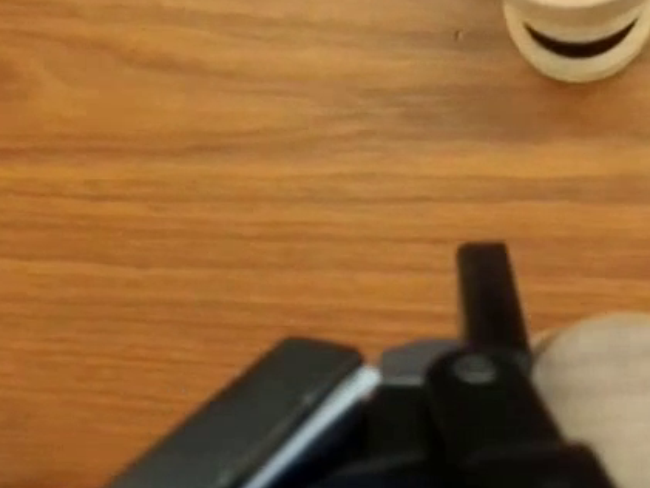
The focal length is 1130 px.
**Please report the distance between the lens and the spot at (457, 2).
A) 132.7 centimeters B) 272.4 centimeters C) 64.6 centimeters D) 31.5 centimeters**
D) 31.5 centimeters

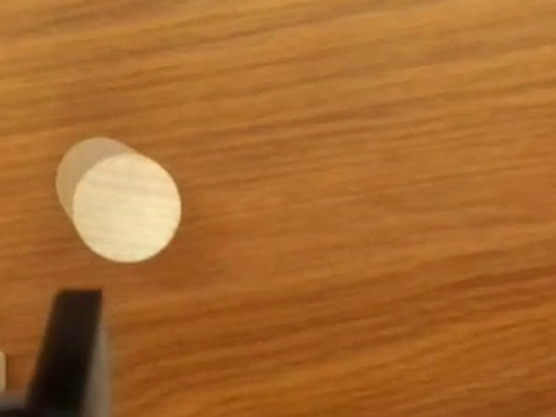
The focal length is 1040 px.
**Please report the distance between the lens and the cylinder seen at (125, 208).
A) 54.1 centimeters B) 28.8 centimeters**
B) 28.8 centimeters

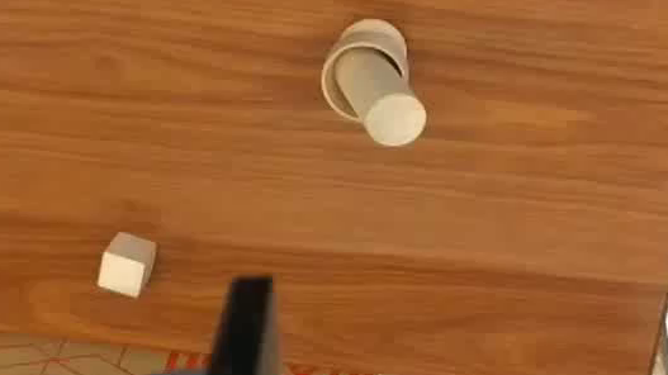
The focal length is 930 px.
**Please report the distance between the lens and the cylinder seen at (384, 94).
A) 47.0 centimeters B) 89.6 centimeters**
A) 47.0 centimeters

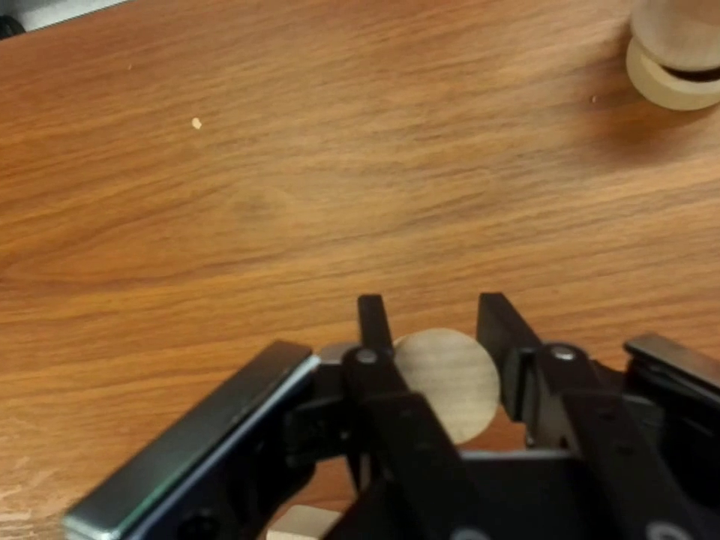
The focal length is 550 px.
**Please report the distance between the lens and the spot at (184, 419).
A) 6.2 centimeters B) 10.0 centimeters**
B) 10.0 centimeters

